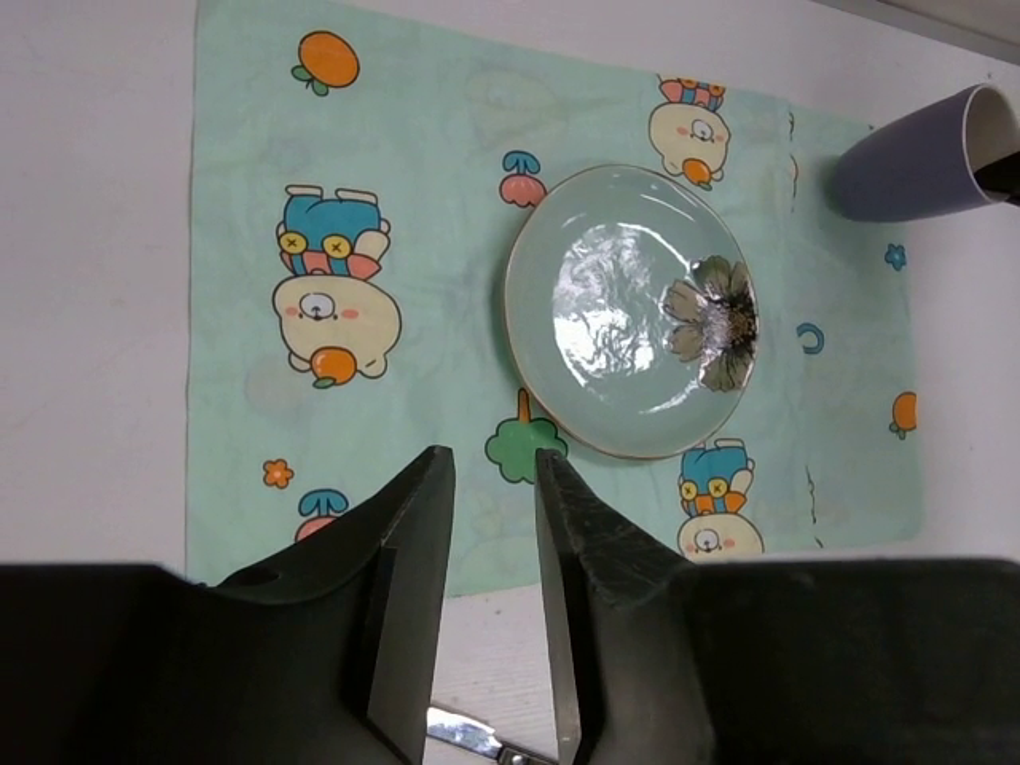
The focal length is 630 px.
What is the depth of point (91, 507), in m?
0.314
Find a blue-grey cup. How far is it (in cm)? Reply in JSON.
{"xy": [912, 168], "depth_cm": 44.4}
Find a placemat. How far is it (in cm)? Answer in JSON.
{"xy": [376, 152], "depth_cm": 38.2}
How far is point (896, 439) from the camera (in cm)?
52.4
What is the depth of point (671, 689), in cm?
3.9
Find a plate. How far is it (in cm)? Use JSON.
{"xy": [631, 309], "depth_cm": 43.5}
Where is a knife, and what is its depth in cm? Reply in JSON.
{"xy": [455, 729], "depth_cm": 37.2}
